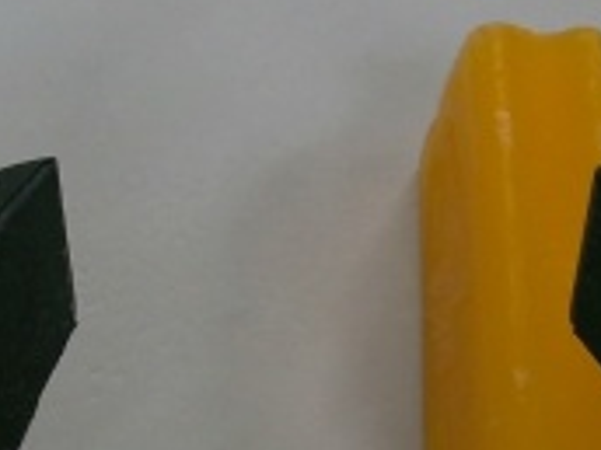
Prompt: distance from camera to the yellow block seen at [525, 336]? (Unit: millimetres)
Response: 137 millimetres.

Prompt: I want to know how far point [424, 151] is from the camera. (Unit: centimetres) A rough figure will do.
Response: Estimated at 22 centimetres.

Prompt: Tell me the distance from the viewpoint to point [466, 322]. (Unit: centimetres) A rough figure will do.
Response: The camera is 15 centimetres from point [466, 322].

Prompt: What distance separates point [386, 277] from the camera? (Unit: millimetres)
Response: Roughly 210 millimetres.

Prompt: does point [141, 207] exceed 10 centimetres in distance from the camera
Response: Yes

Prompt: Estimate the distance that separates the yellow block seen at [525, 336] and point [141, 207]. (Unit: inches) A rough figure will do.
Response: They're about 5 inches apart.

